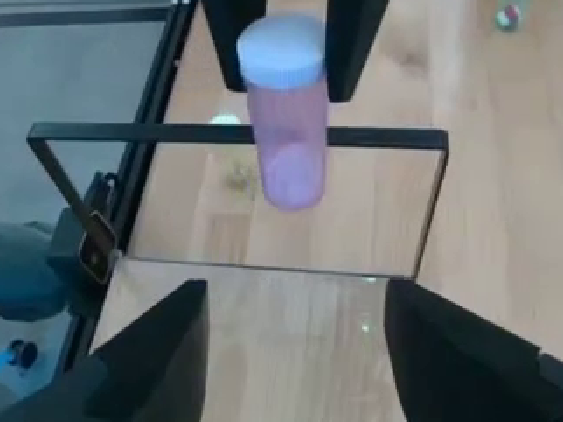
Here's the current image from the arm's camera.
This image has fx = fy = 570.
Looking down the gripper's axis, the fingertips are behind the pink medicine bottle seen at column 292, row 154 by 8 cm.
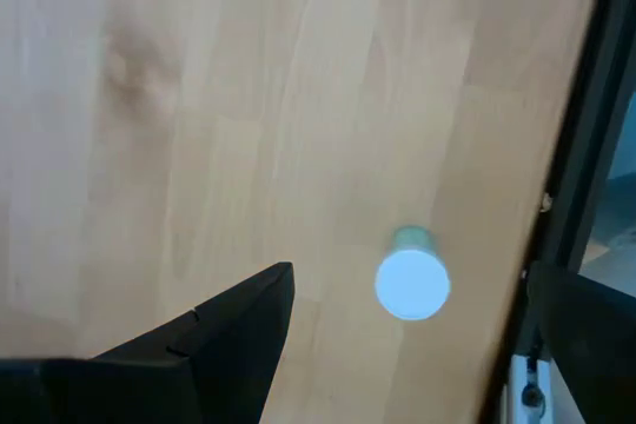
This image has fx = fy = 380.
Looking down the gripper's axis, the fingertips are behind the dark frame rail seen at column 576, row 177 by 8 cm.
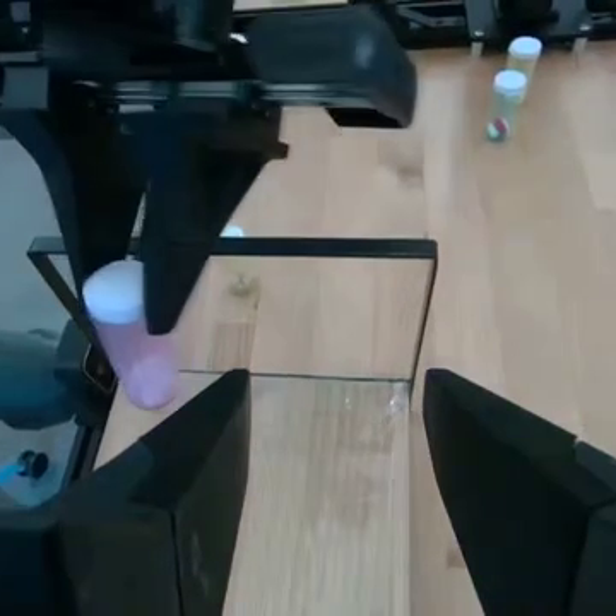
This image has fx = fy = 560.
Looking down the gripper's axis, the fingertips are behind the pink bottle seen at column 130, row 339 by 9 cm.
